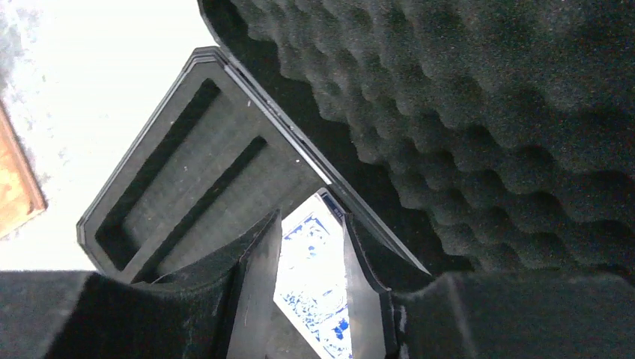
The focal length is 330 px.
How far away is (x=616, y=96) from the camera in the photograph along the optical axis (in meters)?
0.08

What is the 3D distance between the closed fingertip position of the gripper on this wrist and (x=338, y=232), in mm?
40

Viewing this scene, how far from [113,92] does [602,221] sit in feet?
1.19

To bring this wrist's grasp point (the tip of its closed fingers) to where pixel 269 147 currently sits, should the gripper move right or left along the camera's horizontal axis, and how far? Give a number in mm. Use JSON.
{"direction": "left", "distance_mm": 31}

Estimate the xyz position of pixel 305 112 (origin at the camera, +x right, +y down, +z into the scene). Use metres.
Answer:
(-0.010, -0.037, 0.184)

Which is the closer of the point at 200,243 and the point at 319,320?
the point at 319,320

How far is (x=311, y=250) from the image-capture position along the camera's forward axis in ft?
0.63

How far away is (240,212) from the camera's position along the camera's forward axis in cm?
23.6

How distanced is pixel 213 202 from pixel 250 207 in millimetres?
31

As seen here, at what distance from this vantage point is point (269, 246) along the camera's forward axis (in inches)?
4.33

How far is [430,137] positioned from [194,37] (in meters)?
0.22

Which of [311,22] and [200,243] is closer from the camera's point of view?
[311,22]

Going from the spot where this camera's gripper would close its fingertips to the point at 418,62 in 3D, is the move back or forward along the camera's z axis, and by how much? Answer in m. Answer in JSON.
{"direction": "back", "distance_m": 0.030}

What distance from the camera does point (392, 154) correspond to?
16.3cm

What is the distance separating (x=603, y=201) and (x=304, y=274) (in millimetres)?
146

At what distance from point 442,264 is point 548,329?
0.15 m

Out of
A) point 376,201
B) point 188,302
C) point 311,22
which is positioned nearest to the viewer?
point 188,302

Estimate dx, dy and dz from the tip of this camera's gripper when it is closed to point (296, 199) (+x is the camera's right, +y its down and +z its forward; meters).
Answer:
(-0.010, -0.006, 0.047)

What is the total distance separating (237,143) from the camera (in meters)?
0.21

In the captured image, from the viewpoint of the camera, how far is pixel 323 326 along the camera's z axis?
19.5 centimetres

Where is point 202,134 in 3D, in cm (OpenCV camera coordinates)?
(-8.9, -3.2, 23.9)

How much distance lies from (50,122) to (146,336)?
1.330 feet

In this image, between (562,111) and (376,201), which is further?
(376,201)

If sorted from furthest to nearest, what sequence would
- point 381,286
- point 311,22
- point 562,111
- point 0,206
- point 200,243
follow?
point 0,206, point 200,243, point 311,22, point 562,111, point 381,286

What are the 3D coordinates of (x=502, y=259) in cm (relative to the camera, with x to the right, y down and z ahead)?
(8.2, 3.7, 14.8)

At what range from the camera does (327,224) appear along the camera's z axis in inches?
7.32

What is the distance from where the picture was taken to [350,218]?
133 millimetres
